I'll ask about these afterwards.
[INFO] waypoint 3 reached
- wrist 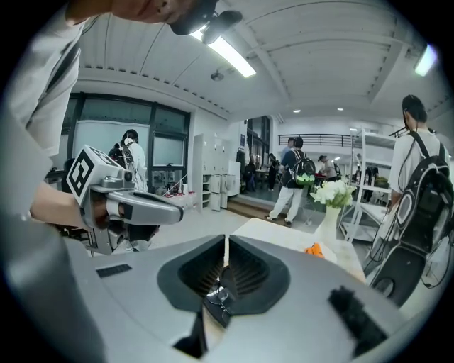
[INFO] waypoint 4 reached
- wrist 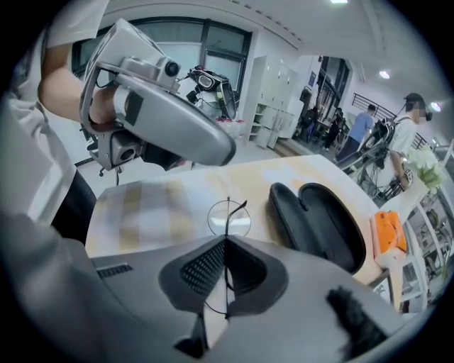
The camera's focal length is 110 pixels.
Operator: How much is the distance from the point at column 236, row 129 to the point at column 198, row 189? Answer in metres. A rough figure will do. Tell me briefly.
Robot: 2.3m or so.
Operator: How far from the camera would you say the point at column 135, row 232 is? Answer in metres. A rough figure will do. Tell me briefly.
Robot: 0.1m or so.
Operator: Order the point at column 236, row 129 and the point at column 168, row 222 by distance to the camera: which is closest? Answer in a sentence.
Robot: The point at column 168, row 222 is nearer the lens.
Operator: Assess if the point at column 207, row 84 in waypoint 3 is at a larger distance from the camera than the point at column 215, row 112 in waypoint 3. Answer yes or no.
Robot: No
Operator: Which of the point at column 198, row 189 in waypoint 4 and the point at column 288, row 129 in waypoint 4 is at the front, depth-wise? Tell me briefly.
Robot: Closer: the point at column 198, row 189 in waypoint 4
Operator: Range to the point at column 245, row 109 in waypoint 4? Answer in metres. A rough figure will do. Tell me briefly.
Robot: About 2.0m from the camera.
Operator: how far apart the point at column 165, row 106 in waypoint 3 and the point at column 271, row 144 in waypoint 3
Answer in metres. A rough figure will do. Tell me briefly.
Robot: Close to 5.1m.
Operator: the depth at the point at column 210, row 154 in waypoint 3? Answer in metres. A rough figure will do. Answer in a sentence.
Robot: I'd say 2.4m.
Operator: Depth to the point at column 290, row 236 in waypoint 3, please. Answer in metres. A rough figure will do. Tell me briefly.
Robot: Somewhere near 0.5m.
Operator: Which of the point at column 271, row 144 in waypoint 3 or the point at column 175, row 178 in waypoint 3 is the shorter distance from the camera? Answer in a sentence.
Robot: I'd say the point at column 175, row 178 in waypoint 3.
